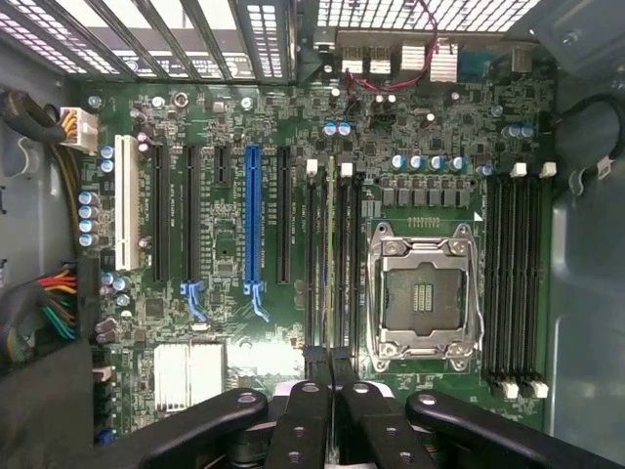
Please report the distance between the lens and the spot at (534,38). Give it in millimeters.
226 millimeters.
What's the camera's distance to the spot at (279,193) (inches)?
10.1 inches.
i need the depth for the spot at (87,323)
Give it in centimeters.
24.0 centimeters.
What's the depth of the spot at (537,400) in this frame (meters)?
0.272 meters.
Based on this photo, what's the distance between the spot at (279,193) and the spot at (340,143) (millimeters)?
53 millimeters.
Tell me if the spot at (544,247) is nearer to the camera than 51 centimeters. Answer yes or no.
Yes.
